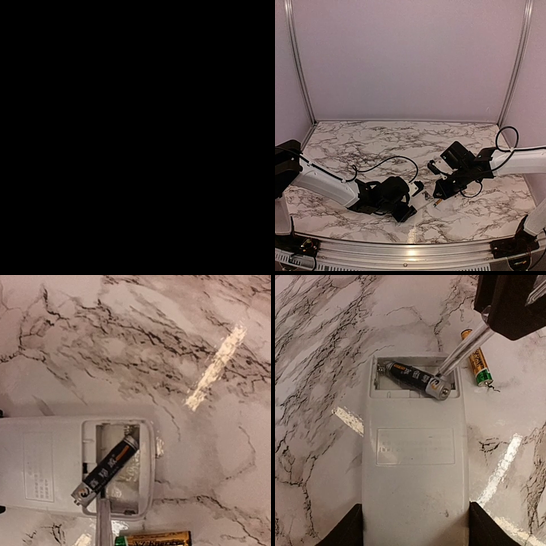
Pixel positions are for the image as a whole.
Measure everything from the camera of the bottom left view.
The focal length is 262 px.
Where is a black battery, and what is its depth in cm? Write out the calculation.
Location: (106, 471)
Opposite edges: (76, 502), (134, 439)
Apparent size = sqrt((134 - 76)**2 + (502 - 439)**2) = 86 px
Real size ~ 4.2 cm
Depth = focal length * real size / apparent size = 262 * 4.2 / 86 = 12.8 cm
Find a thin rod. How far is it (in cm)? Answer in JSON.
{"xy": [100, 525], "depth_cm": 10.8}
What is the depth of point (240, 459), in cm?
12.3
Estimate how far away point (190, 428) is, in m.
0.13
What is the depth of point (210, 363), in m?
0.12
